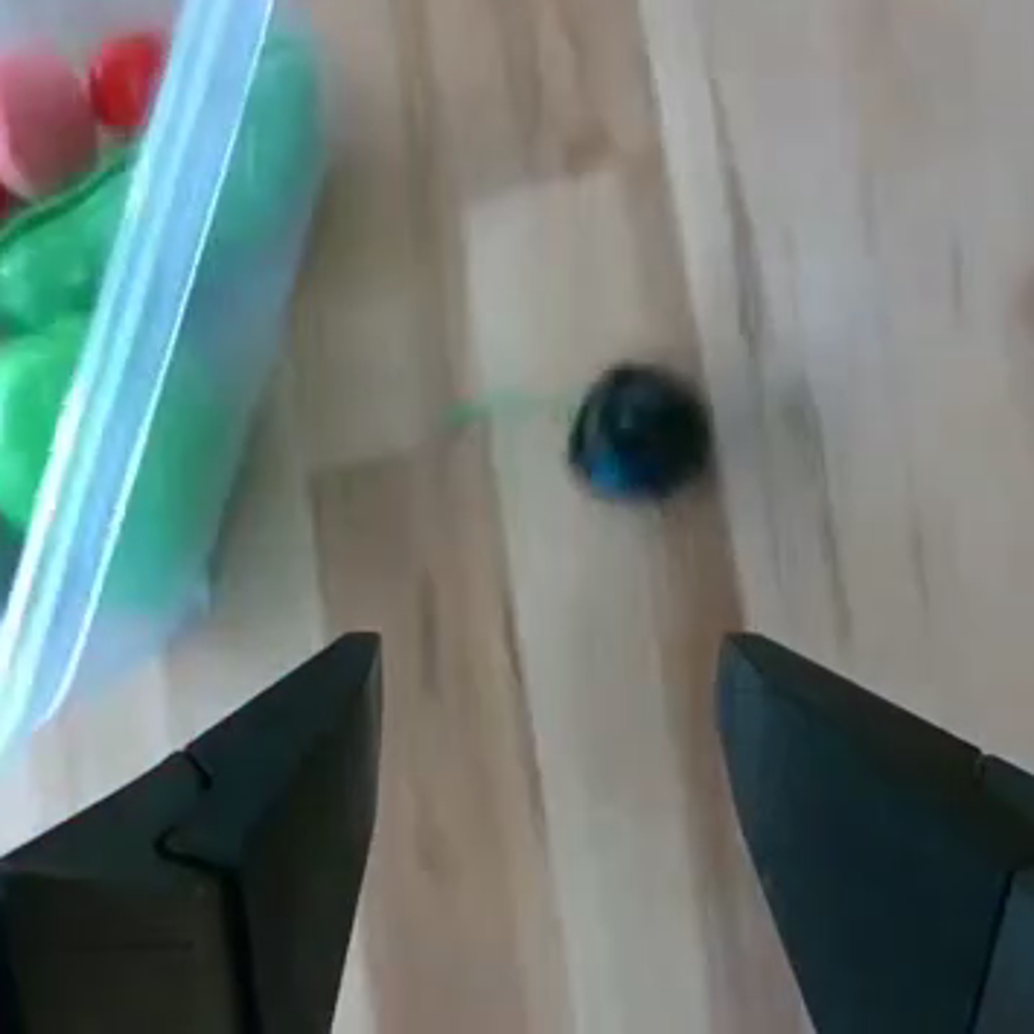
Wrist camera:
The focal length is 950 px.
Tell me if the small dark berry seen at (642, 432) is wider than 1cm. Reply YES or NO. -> YES.
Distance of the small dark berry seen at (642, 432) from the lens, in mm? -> 168mm.
